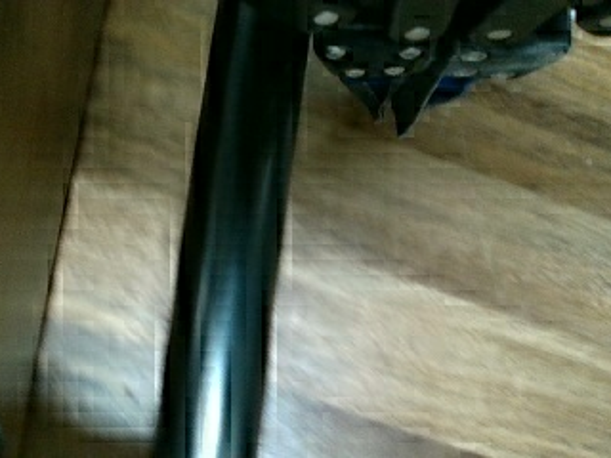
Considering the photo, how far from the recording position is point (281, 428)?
0.18 m

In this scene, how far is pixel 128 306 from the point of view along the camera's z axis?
0.585ft

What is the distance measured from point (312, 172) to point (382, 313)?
5.1 cm

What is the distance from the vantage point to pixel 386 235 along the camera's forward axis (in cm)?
19.4

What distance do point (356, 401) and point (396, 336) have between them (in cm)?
2.4

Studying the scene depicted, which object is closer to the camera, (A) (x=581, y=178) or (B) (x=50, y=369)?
(B) (x=50, y=369)

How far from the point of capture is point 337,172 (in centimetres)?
19.4

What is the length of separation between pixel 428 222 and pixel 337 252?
0.03m

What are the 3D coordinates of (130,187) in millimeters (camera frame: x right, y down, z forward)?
(-55, -13, 183)

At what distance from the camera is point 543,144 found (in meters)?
0.21

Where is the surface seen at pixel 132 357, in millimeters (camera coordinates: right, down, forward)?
(-52, 39, 176)

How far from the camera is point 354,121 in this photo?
19.7cm

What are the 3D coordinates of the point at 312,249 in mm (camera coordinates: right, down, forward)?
(2, 6, 190)

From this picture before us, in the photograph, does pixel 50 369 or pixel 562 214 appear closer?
pixel 50 369

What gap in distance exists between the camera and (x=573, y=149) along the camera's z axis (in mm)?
209

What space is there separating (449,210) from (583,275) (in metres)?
0.05

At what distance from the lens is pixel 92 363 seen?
17.4cm

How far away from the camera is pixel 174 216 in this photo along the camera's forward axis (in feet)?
0.60

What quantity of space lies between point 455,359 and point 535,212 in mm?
57

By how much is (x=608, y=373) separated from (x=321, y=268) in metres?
0.10
